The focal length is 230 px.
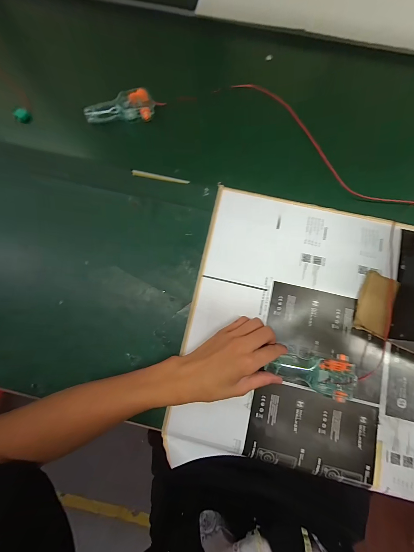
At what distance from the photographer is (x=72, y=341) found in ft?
1.232

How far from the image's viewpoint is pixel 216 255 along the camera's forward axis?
14.55 inches

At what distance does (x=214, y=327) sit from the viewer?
34.8 centimetres

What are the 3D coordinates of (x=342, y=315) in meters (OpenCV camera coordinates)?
(0.211, 0.062, 0.354)

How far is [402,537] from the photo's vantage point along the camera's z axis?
1.656ft

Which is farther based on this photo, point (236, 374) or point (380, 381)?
point (380, 381)

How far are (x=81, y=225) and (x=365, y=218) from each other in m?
0.537

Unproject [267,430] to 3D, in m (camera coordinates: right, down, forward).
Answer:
(0.087, 0.222, 0.325)

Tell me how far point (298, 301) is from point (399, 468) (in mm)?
261

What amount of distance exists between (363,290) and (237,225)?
0.225 m

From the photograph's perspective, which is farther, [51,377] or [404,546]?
[404,546]

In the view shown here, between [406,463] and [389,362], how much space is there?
0.133 meters

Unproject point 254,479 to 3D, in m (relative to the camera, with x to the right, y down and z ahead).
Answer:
(0.081, 0.346, 0.384)

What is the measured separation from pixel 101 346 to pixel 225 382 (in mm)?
207

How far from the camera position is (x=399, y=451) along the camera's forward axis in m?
0.318

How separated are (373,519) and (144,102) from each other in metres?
1.076

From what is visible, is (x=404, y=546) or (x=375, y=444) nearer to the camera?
(x=375, y=444)

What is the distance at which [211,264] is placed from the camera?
1.203 ft

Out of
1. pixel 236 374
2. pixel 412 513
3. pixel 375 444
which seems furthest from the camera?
pixel 412 513

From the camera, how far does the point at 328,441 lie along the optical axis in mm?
322

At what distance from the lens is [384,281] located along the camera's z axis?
35.3cm

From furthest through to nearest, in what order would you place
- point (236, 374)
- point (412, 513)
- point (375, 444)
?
point (412, 513)
point (375, 444)
point (236, 374)

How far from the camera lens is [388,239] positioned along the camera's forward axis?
0.371 metres
